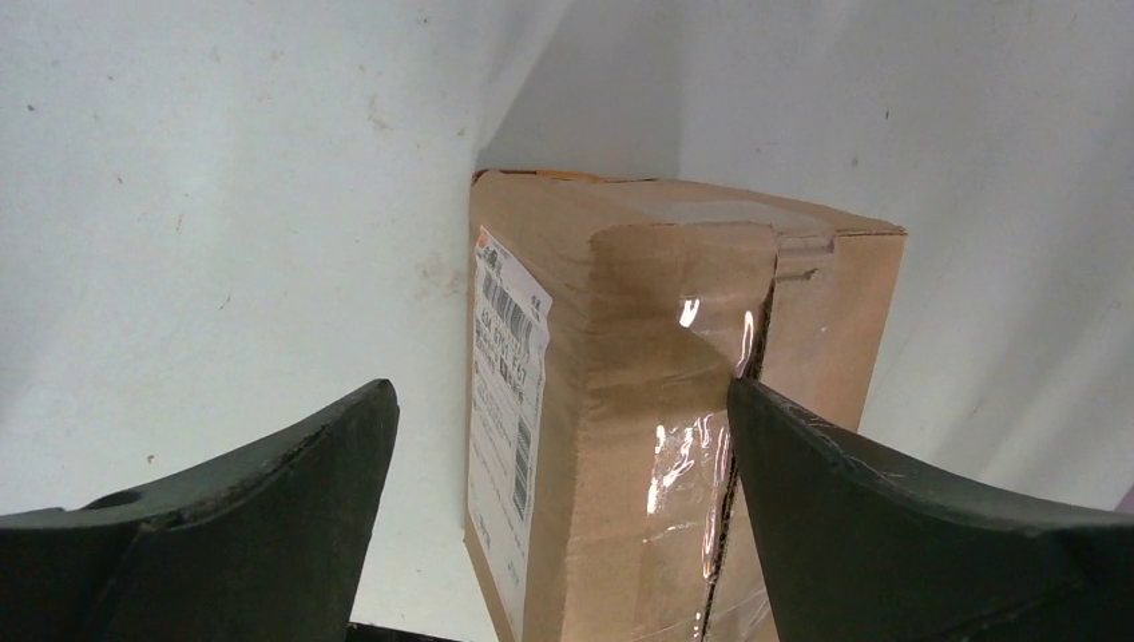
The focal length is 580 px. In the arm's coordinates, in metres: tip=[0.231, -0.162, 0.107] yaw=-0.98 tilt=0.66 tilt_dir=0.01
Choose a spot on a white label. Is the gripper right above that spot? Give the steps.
White label: pixel (510, 300)
Spot straight below the gripper: (561, 390)
Gap right in the image: about -0.004 m
Gap up in the image: about 0.017 m
Image right, in the arm's axes = (cos(yaw), sin(yaw)) = (cos(-0.98), sin(-0.98)) = (0.557, -0.830)
Image up, in the arm's axes = (-sin(yaw), cos(yaw)) = (0.830, 0.557)
Move = gap right * image right + gap up * image up = -0.004 * (0.557, -0.830) + 0.017 * (0.830, 0.557) = (0.012, 0.013) m
Target = tip + move = (0.231, -0.162) + (0.012, 0.013) = (0.243, -0.149) m
Length of the move = sqrt(0.012^2 + 0.013^2) = 0.018 m
Lined up (within 0.02 m)? 0.018 < 0.02, so yes
